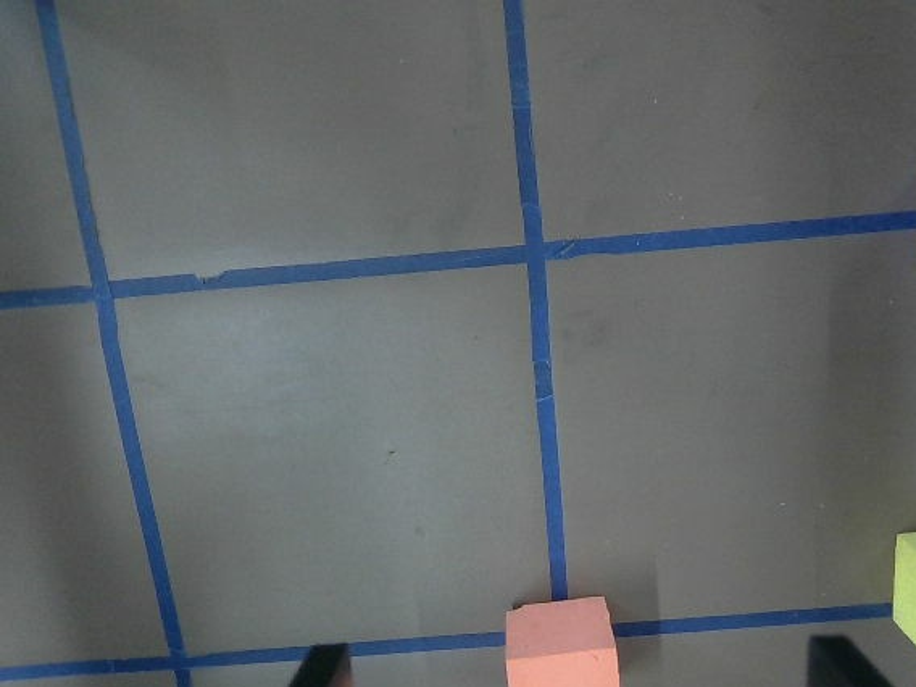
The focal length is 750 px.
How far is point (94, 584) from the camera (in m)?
0.463
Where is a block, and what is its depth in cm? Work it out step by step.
Position in the image: (560, 645)
Edge pixels: (509, 679), (616, 668)
Size in pixels = √((616 − 509)² + (679 − 668)²) = 108 px
Real size ≈ 5.9 cm
Depth = focal length × real size ÷ size in pixels = 750 × 5.9 ÷ 108 = 41.0 cm
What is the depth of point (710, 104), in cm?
39.7
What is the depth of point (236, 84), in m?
0.393
